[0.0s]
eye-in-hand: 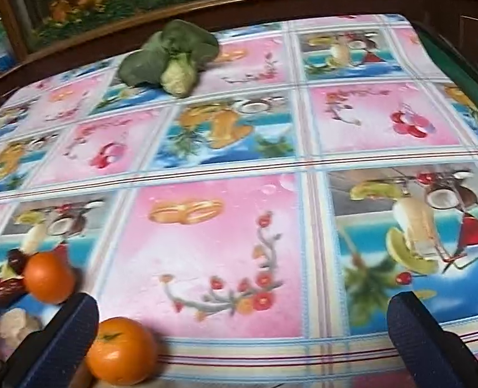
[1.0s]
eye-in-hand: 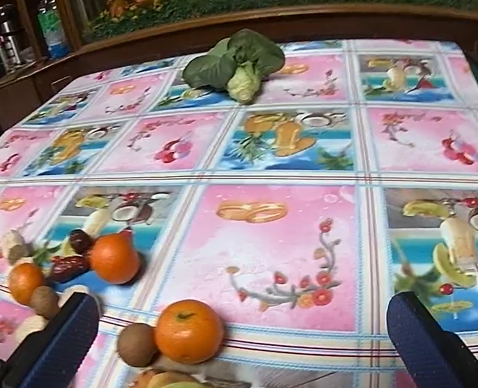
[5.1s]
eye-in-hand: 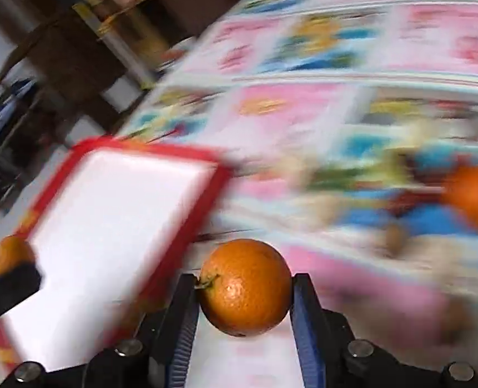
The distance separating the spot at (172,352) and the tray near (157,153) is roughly 0.262 m.
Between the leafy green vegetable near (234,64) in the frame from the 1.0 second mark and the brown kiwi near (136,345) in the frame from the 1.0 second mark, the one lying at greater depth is the leafy green vegetable.
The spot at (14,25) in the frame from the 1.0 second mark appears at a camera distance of 1.435 m.
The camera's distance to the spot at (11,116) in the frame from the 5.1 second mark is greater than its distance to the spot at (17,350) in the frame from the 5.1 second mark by 2.778 m.
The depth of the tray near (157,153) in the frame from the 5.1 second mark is 0.321 m.
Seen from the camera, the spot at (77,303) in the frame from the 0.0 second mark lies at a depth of 0.096 m.
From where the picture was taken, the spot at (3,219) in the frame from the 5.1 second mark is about 3.098 m away.
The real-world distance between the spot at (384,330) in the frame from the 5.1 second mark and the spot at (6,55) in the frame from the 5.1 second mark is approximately 5.523 m.
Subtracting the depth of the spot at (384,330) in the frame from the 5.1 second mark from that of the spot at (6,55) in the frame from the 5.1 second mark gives 3.727 m.
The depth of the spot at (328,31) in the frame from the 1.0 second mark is 1.096 m.
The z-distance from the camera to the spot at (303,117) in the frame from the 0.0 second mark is 0.309 m.
